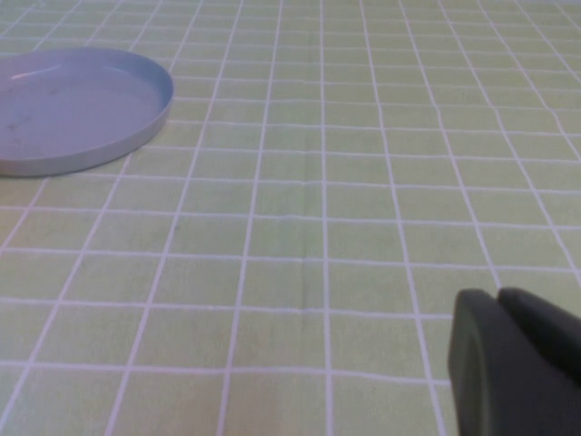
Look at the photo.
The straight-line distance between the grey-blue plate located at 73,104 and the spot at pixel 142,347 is 27 cm.
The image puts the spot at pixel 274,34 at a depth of 60 cm.
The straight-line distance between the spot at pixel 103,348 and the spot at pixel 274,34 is 43 cm.
